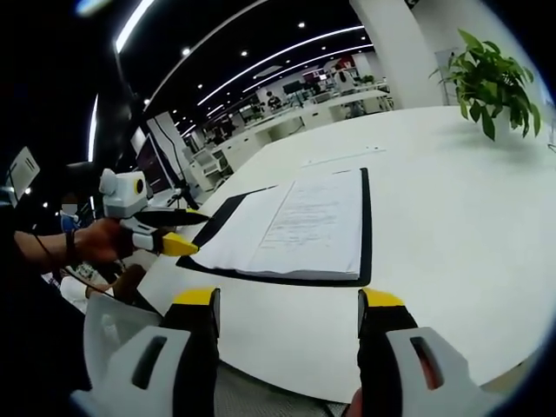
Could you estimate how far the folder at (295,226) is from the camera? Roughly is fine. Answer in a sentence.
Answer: The folder at (295,226) is at a depth of 348 mm.
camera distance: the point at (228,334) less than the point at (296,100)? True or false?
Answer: true
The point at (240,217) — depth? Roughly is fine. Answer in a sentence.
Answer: The camera sees the point at (240,217) at a depth of 490 mm.
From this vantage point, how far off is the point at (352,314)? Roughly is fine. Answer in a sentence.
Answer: The point at (352,314) lies at roughly 181 mm from the camera.
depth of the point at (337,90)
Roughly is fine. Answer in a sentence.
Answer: The point at (337,90) is at a depth of 3650 mm.
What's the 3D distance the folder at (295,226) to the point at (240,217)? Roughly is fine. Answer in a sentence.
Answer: A straight line from the folder at (295,226) to the point at (240,217) would be 201 mm long.
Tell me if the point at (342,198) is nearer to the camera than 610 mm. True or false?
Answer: true
